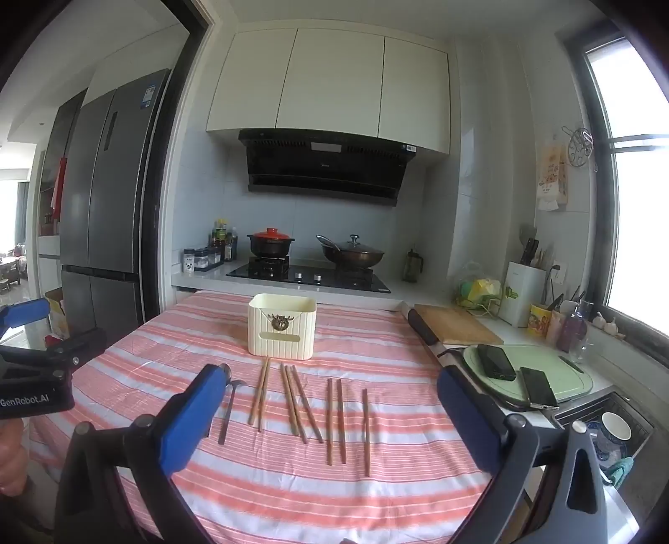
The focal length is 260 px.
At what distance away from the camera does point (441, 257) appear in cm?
119.1

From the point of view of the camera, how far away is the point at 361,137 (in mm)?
1088

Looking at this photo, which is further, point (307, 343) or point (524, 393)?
point (307, 343)

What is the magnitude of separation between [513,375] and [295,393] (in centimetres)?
46.7

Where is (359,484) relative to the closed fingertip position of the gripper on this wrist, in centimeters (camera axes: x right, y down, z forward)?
(4.0, 23.2, 14.8)

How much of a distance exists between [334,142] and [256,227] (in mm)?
728

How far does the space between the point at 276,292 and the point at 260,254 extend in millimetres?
326

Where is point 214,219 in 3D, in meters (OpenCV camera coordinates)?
(-0.707, -0.424, 1.424)

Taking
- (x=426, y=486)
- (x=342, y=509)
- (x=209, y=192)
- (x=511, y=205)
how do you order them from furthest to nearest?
(x=209, y=192) → (x=511, y=205) → (x=426, y=486) → (x=342, y=509)

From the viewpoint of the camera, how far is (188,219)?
1105 millimetres

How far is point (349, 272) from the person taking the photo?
4.175 feet

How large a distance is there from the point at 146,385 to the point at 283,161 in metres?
1.264

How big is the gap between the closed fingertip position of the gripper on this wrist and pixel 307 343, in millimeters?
487

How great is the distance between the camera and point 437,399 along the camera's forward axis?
48.7 cm

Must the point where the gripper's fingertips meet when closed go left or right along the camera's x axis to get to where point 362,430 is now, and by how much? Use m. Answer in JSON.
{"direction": "right", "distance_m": 0.055}

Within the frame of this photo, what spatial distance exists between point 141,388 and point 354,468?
42.1cm

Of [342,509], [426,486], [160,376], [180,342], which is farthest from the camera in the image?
[180,342]

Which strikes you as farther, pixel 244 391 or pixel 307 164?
pixel 307 164

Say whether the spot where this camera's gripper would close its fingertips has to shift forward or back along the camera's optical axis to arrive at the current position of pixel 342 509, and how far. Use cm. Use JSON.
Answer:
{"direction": "forward", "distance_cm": 10.6}

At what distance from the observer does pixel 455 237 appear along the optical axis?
1076 mm

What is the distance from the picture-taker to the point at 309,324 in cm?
59.0

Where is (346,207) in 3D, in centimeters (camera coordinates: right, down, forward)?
(10.2, -50.0, 152.6)

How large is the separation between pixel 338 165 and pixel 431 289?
837 millimetres

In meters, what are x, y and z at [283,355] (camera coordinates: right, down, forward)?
(-0.114, 0.161, 0.604)

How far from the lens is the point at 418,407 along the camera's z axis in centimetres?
46.0

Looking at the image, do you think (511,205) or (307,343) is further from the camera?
(511,205)

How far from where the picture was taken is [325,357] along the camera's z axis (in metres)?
0.636
